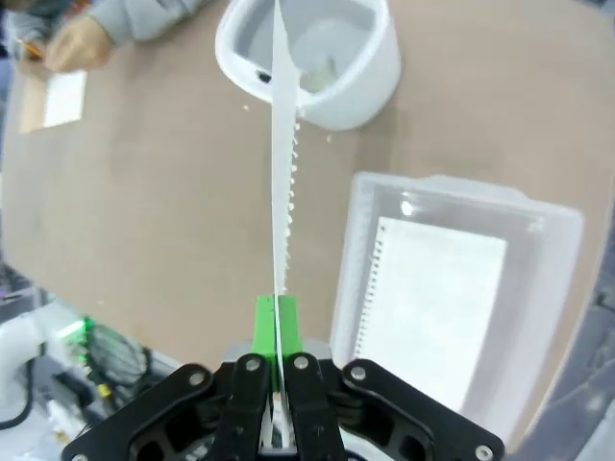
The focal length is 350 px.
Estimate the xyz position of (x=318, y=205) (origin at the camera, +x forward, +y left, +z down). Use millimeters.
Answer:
(393, -12, -38)

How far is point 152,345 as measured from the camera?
1.692 ft

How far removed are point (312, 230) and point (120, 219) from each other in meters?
0.318

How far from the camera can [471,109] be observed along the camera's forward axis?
32.4cm

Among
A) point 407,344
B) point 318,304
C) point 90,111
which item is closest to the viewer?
point 407,344

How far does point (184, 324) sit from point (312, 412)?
1.472ft

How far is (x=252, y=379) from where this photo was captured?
9.6 cm

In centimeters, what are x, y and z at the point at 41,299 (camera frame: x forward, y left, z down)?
(206.1, 201.4, 45.7)

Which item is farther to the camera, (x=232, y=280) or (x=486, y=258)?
(x=232, y=280)

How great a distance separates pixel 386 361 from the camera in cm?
39.1

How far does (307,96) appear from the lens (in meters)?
0.245

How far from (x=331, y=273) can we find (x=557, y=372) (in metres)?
0.313

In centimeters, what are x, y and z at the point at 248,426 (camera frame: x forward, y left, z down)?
(7.6, 1.5, 4.6)

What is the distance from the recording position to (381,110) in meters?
0.355

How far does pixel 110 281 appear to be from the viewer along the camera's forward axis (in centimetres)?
52.7

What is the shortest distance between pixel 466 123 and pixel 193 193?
1.131ft

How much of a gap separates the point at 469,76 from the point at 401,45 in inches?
3.24

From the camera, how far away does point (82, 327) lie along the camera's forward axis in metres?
0.755

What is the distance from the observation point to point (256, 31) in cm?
28.4

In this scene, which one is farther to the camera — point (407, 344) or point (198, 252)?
point (198, 252)

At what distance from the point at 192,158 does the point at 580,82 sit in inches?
19.35

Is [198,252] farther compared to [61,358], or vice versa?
[61,358]

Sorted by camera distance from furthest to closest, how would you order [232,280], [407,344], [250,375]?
[232,280], [407,344], [250,375]
